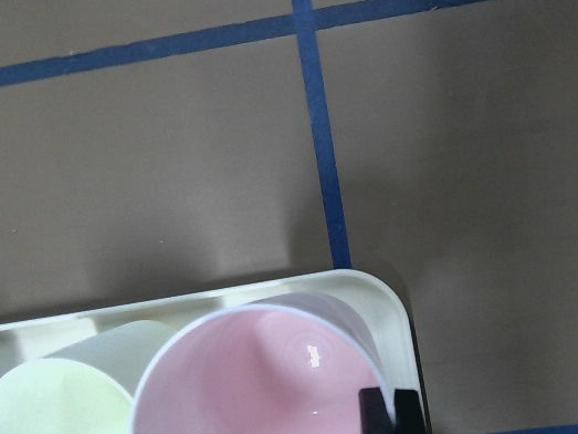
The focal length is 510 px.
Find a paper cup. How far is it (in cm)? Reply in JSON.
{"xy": [256, 383], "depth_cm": 21.8}
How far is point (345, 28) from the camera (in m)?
0.26
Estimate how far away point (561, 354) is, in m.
0.28
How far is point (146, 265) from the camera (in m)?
0.29
